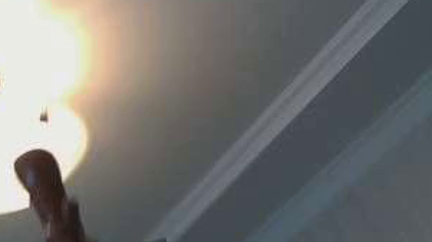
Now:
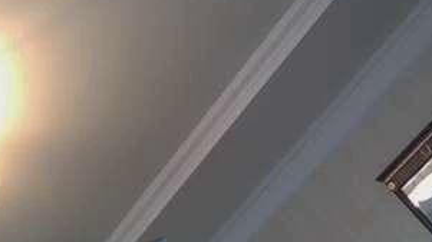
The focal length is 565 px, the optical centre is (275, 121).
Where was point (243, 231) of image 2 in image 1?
[317, 199]
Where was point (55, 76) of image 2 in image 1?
[147, 38]
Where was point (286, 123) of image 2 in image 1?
[372, 96]
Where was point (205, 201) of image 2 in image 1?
[283, 167]
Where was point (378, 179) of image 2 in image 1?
out of view
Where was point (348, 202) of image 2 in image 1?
[428, 182]
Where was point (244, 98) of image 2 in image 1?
[332, 68]
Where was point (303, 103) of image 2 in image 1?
[391, 77]
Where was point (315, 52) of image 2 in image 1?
[410, 25]
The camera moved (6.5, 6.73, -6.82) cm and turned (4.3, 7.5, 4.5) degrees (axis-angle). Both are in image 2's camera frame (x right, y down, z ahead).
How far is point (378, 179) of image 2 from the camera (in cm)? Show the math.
Same point in image 1: out of view, so can't triangulate
Estimated depth ≈ 376.3 cm
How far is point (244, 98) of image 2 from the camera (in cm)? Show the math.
Same point in image 1: (332, 68)
Lens distortion: small
With the camera's turn undone = (332, 68) rotated by (-4.3, -7.5, -4.5) degrees = (255, 109)
Parallax in x = 255 - 244 = 11 px
Pixels from centre = 255 - 275 = -20 px
Depth = (focal length × move right - pixels from centre × move ahead) / parallax = (565 × 6.5 - (-20) × (-6.82)) / 11 = (3672.5 - 136.4) / 11 = 3536.1 / 11 = 321.5 cm
